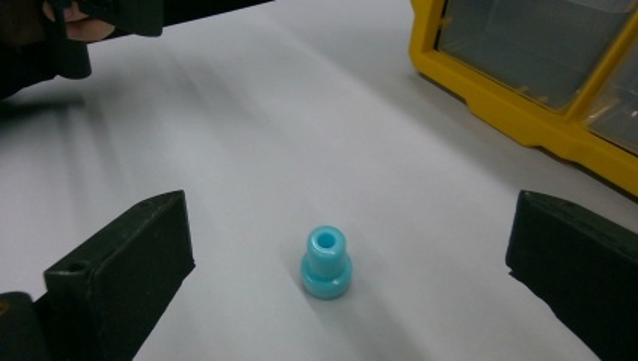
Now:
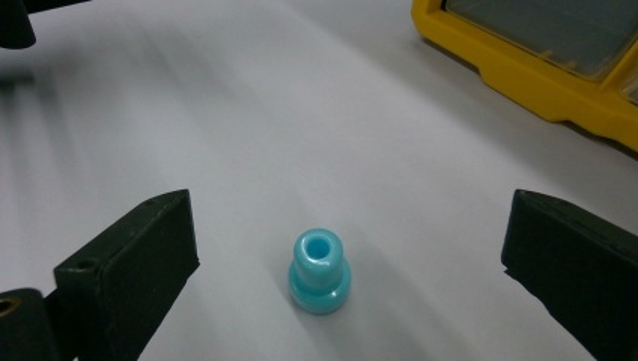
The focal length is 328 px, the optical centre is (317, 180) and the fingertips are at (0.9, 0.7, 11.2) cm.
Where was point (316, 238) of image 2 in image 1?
[324, 233]
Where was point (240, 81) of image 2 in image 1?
[258, 107]
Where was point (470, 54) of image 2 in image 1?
[458, 88]
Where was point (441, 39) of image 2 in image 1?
[434, 75]
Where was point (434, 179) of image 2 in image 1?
[425, 193]
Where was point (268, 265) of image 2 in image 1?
[284, 260]
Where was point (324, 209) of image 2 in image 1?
[330, 215]
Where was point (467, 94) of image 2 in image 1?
[456, 121]
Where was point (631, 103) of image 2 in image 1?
[590, 132]
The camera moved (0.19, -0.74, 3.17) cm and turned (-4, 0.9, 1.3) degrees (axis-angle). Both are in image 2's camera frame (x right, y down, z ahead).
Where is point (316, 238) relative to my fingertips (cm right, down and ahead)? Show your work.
Same point in image 1: (324, 233)
Lens distortion: small
Without the rotation = (324, 233) rotated by (4, -0.9, -1.3) degrees = (320, 210)
Parallax in y = 210 - 238 = -28 px
Pixels from centre = 210 - 180 = 30 px
Depth = (focal length × move down - pixels from centre × move ahead) / parallax = (328 × (-0.74) - 30 × 3.17) / (-28) = (-242.72 - 95.1) / (-28) = -337.82 / (-28) = 12.1 cm
Right of the camera = (x - centre x) × depth / focal length = (316 - 317) × 12.1 / 328 = 0.0 cm
Down from the camera = (y - centre y) × depth / focal length = (238 - 180) × 12.1 / 328 = 2.1 cm
Offset = (right, down, depth) - fingertips = (0.0, 2.1, 12.1) - (0.9, 0.7, 11.2) = (-0.9, 1.4, 0.9) cm
Between the fingers? maybe
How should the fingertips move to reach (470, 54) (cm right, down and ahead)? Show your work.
Same point in image 1: (458, 88)
Lens distortion: small
Without the rotation = (458, 88) rotated by (4, -0.9, -1.3) degrees = (453, 60)
Parallax in x = 453 - 470 = -17 px
Pixels from centre = 453 - 317 = 136 px
Depth = (focal length × move right - pixels from centre × move ahead) / parallax = (328 × 0.19 - 136 × 3.17) / (-17) = (62.32 - 431.12) / (-17) = -368.8 / (-17) = 21.7 cm
Right of the camera = (x - centre x) × depth / focal length = (470 - 317) × 21.7 / 328 = 10.1 cm
Down from the camera = (y - centre y) × depth / focal length = (54 - 180) × 21.7 / 328 = -8.3 cm
Offset = (right, down, depth) - fingertips = (10.1, -8.3, 21.7) - (0.9, 0.7, 11.2) = (9.2, -9.0, 10.5) cm
Between the fingers? no
